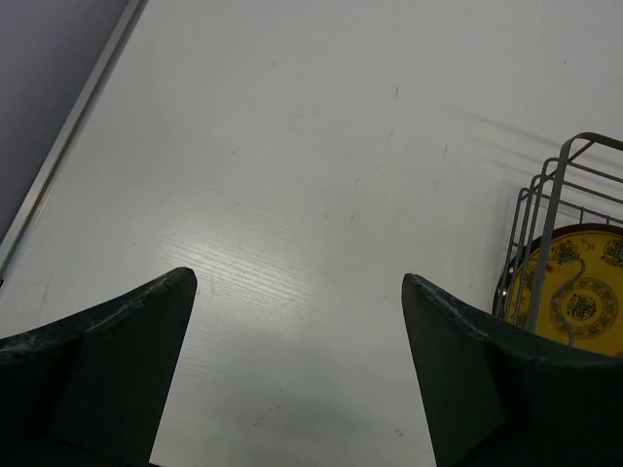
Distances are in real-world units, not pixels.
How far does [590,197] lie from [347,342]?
0.322 m

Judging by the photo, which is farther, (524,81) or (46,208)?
(524,81)

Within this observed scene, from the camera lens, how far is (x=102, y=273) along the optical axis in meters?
0.357

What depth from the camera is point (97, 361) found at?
8.4 cm

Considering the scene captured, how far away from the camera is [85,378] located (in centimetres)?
8.0

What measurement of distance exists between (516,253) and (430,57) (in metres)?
0.243

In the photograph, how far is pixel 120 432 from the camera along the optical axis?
9.5 cm

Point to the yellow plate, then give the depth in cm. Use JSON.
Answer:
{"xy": [574, 302], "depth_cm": 33.2}

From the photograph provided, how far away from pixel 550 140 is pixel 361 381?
34.7 centimetres

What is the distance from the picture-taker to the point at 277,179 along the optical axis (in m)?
0.393

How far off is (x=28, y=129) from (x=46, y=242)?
0.114 m

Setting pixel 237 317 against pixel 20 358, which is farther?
pixel 237 317

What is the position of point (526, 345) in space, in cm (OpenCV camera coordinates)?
(4.4, 2.2, 7.7)

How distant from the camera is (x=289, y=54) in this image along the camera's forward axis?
424 mm

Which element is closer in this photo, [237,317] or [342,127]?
[237,317]

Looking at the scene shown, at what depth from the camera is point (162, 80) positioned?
402 millimetres

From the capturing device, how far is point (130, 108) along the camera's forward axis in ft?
1.287

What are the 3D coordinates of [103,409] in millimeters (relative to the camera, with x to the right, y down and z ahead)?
(-48, 40, 87)
